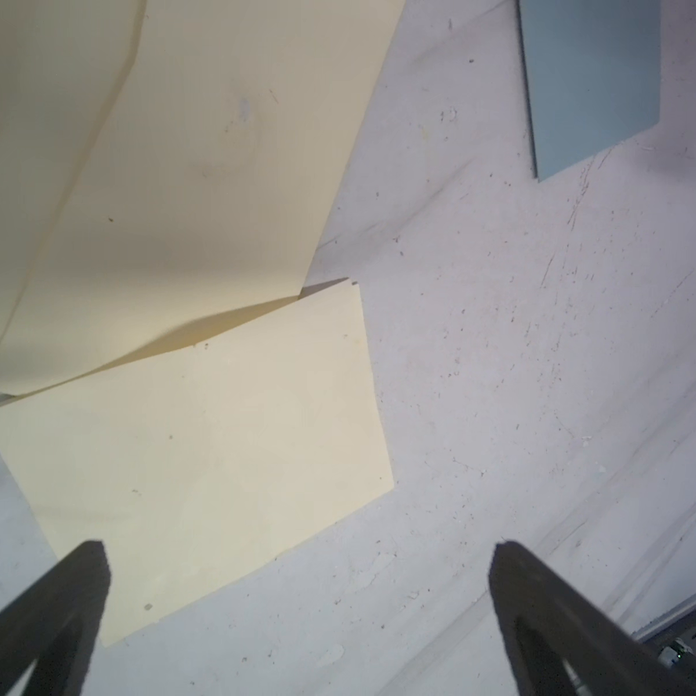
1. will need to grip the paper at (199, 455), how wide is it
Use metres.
About 0.145 metres
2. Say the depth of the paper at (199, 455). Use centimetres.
About 16.2 centimetres
